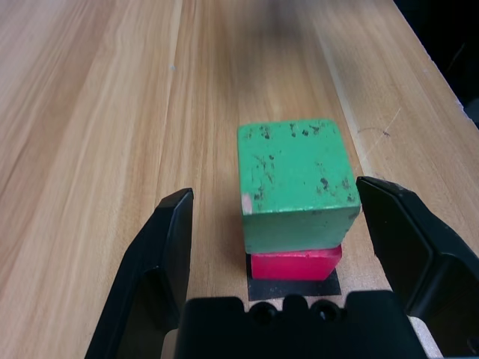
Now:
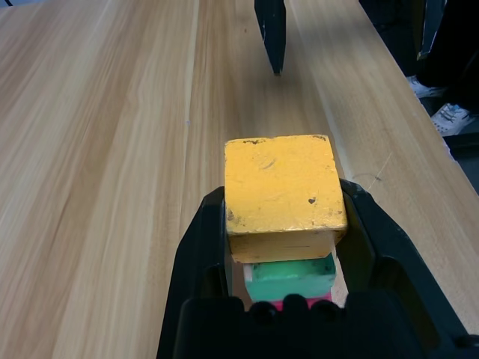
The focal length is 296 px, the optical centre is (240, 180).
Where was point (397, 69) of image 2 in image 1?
[405, 25]
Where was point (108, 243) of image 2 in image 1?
[72, 193]
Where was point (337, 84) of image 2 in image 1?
[341, 36]
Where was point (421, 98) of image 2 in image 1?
hidden
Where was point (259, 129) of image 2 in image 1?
[253, 78]
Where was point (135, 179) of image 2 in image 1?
[108, 125]
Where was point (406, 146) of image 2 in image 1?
[416, 102]
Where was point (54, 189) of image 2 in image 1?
[9, 133]
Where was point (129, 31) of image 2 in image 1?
out of view
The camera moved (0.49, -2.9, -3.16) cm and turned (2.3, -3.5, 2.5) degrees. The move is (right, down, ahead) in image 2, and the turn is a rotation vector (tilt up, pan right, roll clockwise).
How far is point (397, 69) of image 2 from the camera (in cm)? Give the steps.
Match in image 1: (405, 25)
Lens distortion: small
With the camera's turn undone = (405, 25) rotated by (-2.3, 3.5, -2.5) degrees = (419, 27)
Disparity in y = 27 − 69 = -42 px
Pixels from centre = 27 − 180 = -153 px
Depth = (focal length × move down − pixels from centre × move ahead) / disparity = (296 × (-2.9) − (-153) × (-3.16)) / (-42) = (-858.4 − 483.48) / (-42) = -1341.88 / (-42) = 31.9 cm
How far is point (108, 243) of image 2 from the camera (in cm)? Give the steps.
Match in image 1: (72, 193)
Lens distortion: small
With the camera's turn undone = (72, 193) rotated by (-2.3, 3.5, -2.5) degrees = (96, 211)
Disparity in y = 211 − 243 = -32 px
Pixels from centre = 211 − 180 = 31 px
Depth = (focal length × move down − pixels from centre × move ahead) / disparity = (296 × (-2.9) − 31 × (-3.16)) / (-32) = (-858.4 − (-97.96)) / (-32) = -760.44 / (-32) = 23.8 cm
